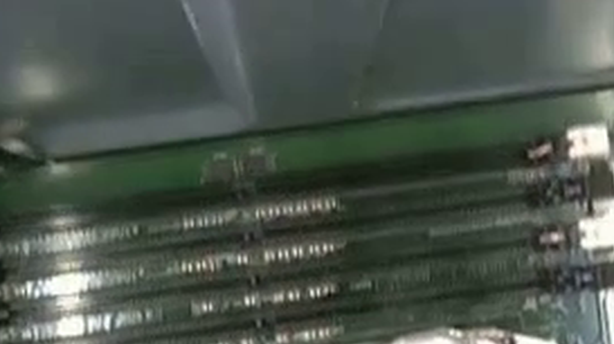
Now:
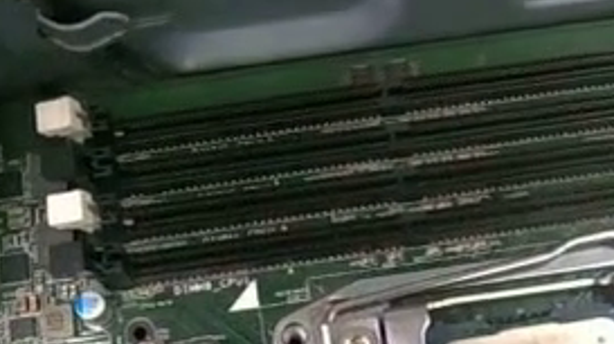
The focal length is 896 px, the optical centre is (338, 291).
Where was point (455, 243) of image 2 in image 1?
[302, 331]
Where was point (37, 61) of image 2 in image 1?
out of view
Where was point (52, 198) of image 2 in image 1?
out of view
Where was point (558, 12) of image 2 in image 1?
[410, 109]
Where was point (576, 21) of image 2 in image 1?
[427, 117]
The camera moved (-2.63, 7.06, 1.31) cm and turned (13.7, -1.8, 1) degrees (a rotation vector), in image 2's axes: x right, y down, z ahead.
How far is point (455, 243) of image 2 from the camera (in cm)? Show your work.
Match in image 1: (302, 331)
Lens distortion: small
Corrected for the turn = (302, 331) rotated by (-13.7, 1.8, -1) degrees = (332, 553)
Shift in y = 553 - 243 = 310 px
Pixels from centre = 553 - 291 = 262 px
Depth = (focal length * move down - pixels from centre * move ahead) / shift = (896 * 7.06 - 262 * 1.31) / 310 = (6325.76 - 343.22) / 310 = 5982.54 / 310 = 19.3 cm
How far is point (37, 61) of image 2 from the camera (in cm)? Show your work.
Match in image 1: out of view, so can't triangulate
Estimated depth: about 18.8 cm
